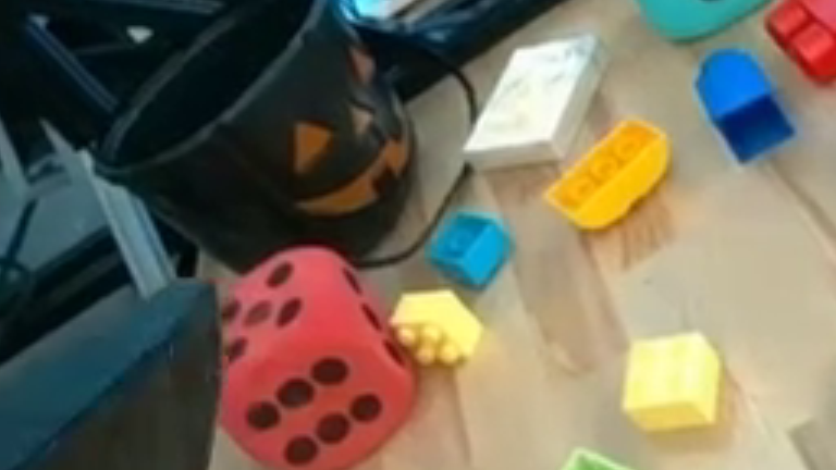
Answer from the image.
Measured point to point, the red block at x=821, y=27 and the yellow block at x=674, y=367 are 20 centimeters apart.
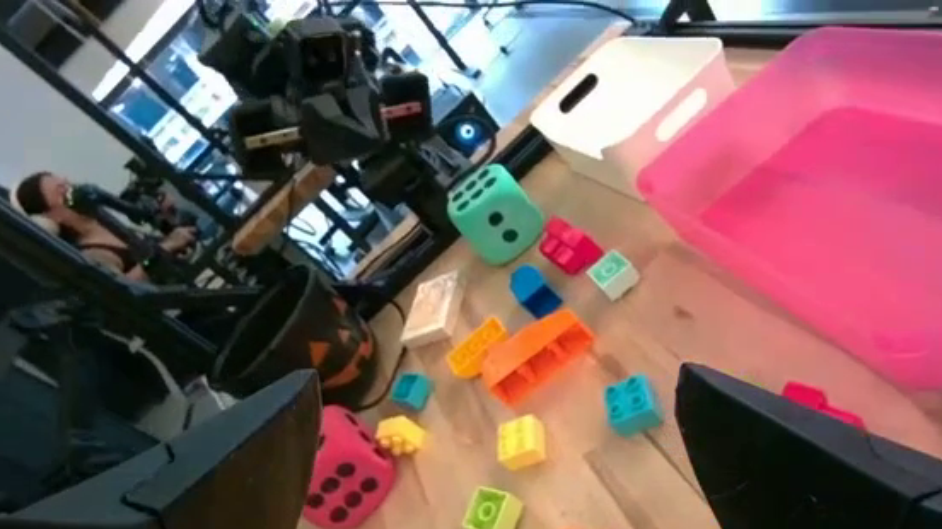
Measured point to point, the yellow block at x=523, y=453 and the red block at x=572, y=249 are 21 centimeters apart.
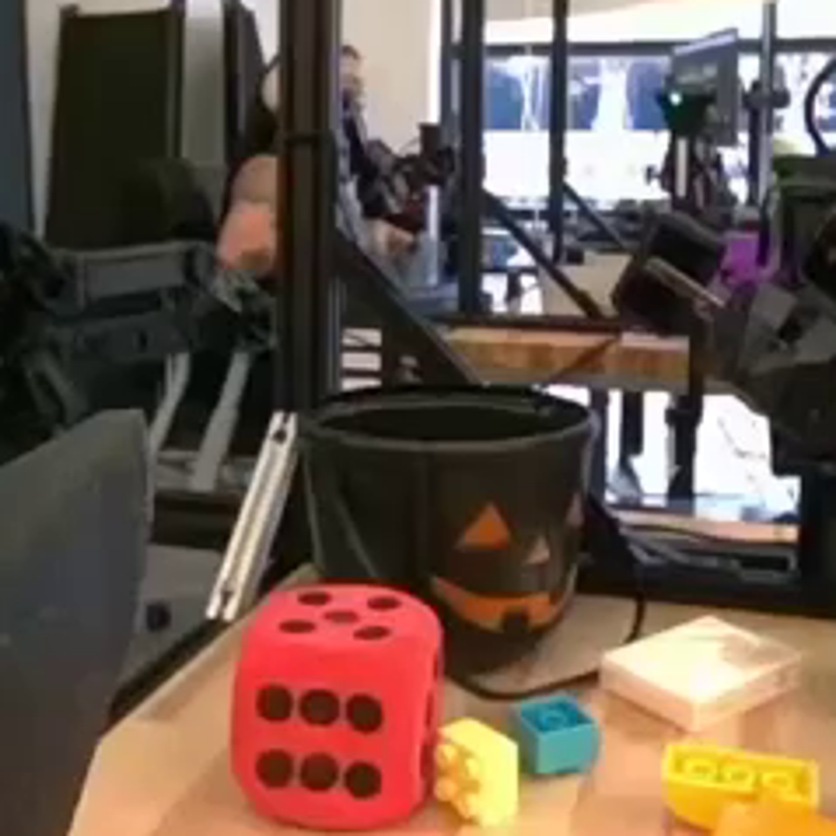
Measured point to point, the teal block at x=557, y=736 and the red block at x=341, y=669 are 12 centimeters apart.
